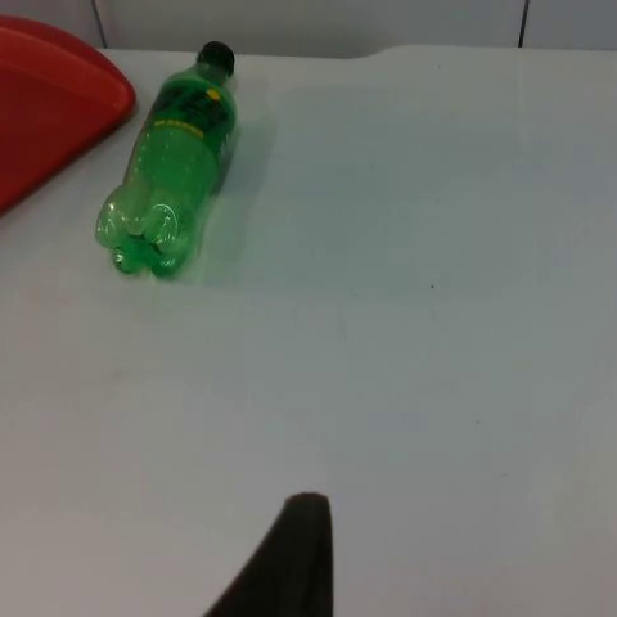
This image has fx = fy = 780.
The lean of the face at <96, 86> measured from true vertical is 32°.
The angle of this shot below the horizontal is 47°.
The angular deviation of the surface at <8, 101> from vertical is 89°.
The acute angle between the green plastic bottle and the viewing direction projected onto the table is 19°.
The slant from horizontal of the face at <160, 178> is 14°.
